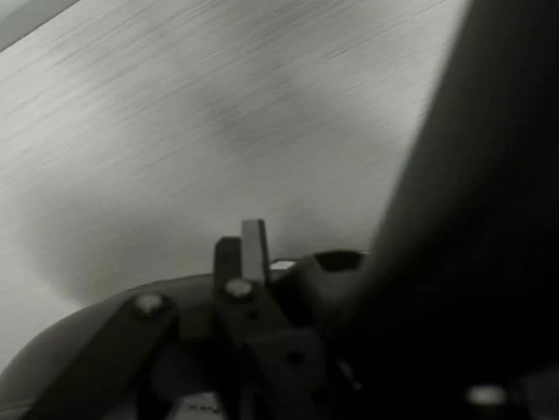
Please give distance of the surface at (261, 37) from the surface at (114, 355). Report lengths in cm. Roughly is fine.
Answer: 26 cm
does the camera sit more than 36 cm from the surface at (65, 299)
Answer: Yep
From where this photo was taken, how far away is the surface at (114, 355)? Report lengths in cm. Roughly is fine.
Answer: 10 cm
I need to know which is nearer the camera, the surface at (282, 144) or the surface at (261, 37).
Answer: The surface at (261, 37)
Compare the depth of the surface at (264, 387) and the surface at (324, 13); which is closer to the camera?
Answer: The surface at (264, 387)
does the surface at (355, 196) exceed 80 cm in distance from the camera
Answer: Nope
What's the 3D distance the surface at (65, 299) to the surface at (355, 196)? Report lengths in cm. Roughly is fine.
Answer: 26 cm
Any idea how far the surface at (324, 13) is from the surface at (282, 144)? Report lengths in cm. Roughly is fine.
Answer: 10 cm
